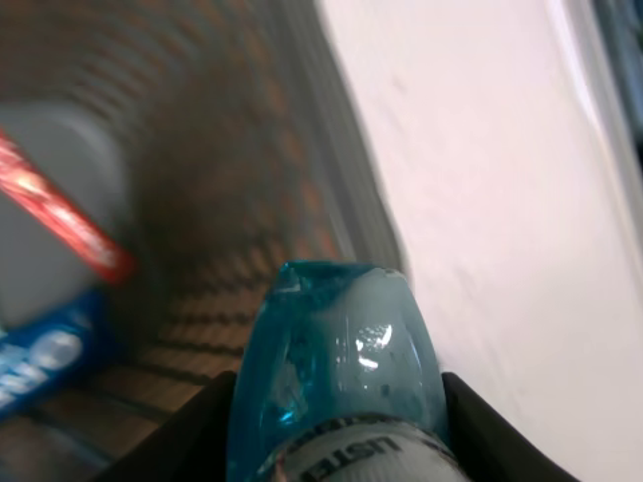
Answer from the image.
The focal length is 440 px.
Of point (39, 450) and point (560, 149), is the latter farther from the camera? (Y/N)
Y
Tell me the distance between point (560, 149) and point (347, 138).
31.9 cm
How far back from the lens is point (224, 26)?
28.9 cm
